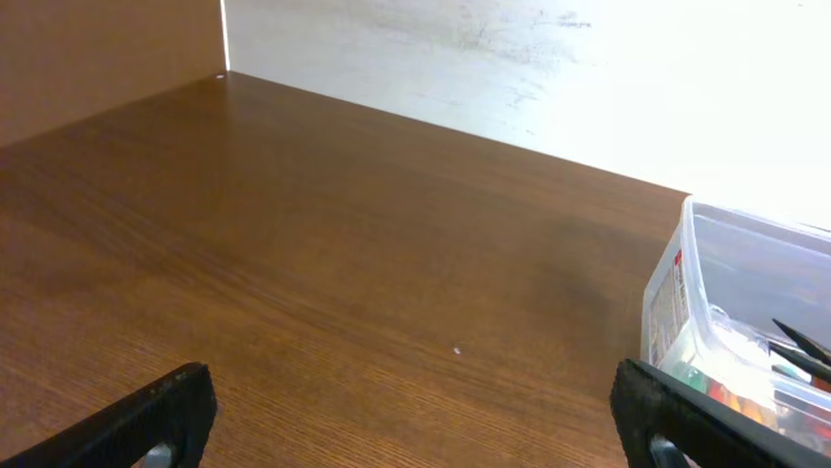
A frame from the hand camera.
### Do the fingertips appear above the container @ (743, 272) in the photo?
No.

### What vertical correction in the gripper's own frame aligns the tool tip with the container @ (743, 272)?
Go 10.3 centimeters down.

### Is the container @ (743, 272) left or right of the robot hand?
Right, no doubt.

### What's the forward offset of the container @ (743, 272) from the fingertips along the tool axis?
21.9 centimeters more.

